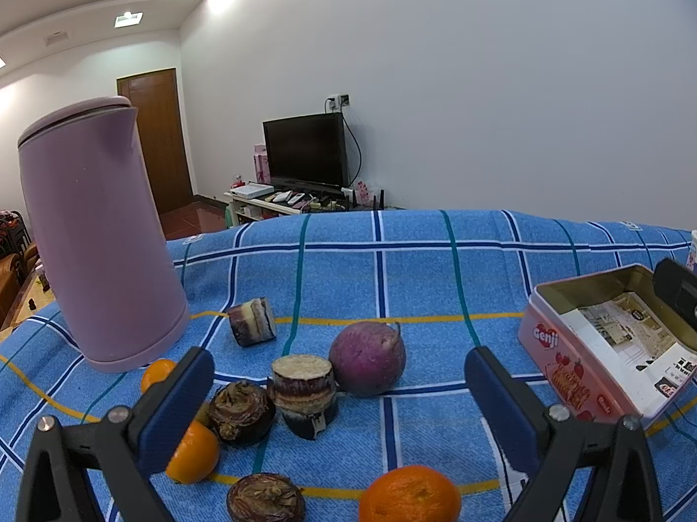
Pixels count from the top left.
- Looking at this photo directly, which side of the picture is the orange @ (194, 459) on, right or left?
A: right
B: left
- B: left
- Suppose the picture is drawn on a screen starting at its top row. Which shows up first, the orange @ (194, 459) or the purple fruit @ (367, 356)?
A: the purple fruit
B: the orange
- A: the purple fruit
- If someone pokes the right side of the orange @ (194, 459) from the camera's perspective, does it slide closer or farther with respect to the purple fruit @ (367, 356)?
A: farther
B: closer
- A: farther
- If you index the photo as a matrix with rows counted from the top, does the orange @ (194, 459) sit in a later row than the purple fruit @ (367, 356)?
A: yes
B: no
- A: yes
